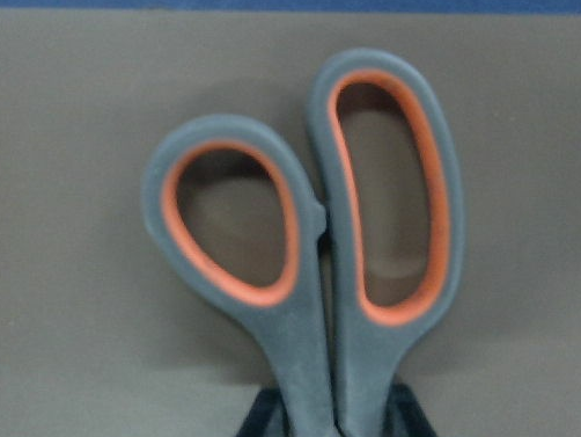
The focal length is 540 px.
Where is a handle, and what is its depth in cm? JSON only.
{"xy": [376, 334], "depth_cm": 13.9}
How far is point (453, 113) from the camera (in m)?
0.141
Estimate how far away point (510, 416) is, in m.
0.155
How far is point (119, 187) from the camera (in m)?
0.140
